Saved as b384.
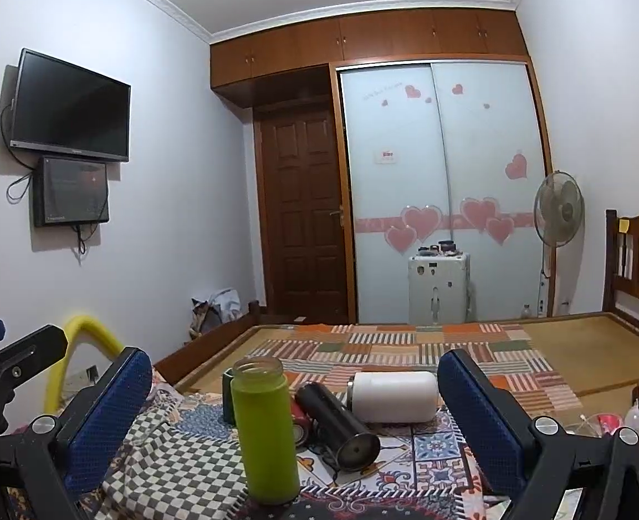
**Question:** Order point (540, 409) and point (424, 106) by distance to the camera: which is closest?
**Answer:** point (540, 409)

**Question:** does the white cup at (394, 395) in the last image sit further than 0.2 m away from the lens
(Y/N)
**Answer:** Y

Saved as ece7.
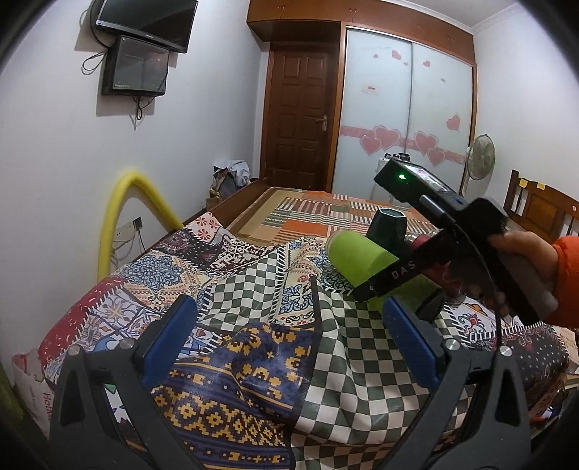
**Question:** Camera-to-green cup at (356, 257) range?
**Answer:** 0.26 m

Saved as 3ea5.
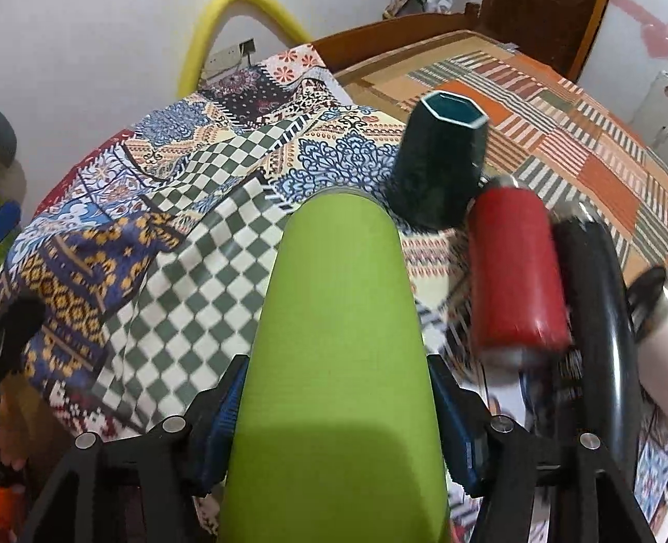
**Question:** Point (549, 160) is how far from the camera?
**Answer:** 0.55 m

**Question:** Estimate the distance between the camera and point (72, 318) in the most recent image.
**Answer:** 0.20 m

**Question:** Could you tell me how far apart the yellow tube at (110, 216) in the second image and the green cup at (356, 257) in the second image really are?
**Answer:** 1.05 m

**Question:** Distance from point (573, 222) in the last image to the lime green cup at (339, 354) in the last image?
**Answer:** 0.20 m

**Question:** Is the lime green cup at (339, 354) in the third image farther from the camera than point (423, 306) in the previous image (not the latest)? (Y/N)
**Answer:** N

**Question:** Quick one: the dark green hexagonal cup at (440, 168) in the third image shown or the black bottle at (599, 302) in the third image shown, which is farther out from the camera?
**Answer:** the dark green hexagonal cup

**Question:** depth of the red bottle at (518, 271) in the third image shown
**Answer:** 0.16 m

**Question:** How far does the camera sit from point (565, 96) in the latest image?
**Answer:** 0.70 m

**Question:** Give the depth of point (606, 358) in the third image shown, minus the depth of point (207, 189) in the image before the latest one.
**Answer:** -1.67 m

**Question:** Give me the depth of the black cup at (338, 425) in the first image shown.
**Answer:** 0.42 m

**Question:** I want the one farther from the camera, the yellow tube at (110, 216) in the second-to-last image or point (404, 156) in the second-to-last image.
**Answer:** point (404, 156) in the second-to-last image

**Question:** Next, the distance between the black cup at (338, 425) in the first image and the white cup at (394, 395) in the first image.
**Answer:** 0.11 m

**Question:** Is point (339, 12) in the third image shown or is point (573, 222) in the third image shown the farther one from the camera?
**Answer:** point (339, 12) in the third image shown

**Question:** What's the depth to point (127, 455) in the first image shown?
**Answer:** 0.39 m

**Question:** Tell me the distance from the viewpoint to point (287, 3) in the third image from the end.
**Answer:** 2.03 m

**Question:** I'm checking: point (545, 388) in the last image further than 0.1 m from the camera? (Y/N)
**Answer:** Y

